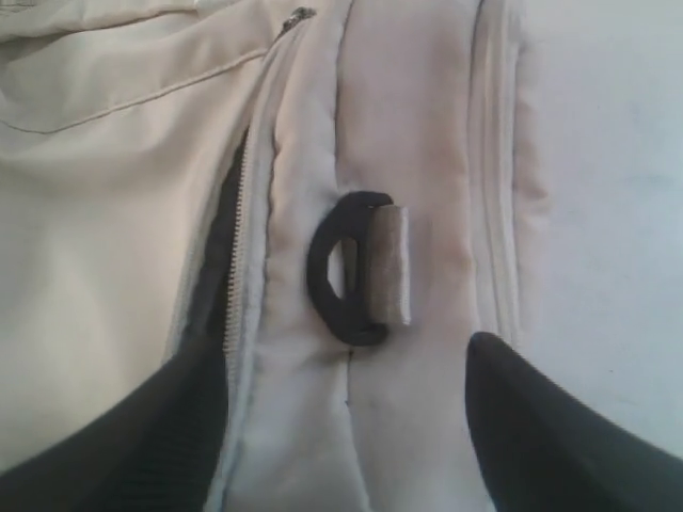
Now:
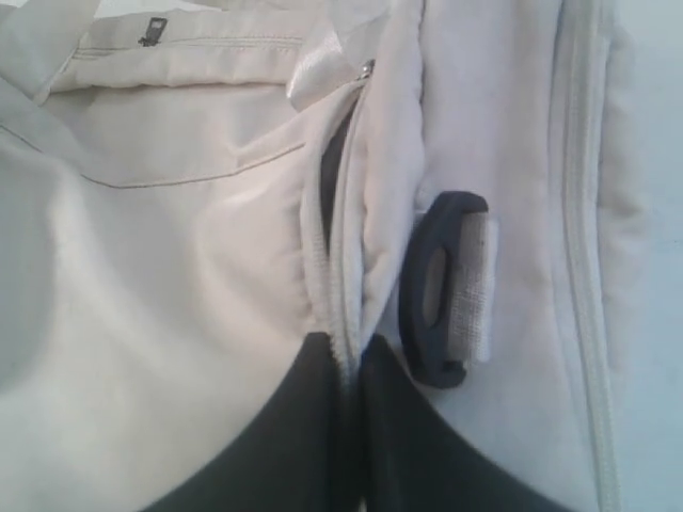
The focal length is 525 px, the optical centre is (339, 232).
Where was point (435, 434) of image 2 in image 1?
on the gripper
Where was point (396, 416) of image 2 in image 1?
on the gripper
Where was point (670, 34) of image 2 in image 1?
[596, 27]
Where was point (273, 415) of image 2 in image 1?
on the gripper
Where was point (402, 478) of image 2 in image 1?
on the gripper
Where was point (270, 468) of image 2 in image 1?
on the gripper
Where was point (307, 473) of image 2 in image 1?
on the gripper
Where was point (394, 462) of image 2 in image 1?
on the gripper
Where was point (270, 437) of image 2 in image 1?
on the gripper
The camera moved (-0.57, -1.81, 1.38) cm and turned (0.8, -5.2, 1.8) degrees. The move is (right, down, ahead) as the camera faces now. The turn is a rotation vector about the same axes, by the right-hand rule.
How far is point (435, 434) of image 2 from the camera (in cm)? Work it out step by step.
Match in image 1: it moves with the camera, so can't triangulate
Depth by eye ≈ 7.8 cm
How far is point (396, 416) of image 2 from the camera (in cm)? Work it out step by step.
Match in image 1: it moves with the camera, so can't triangulate
Depth by eye ≈ 8.2 cm
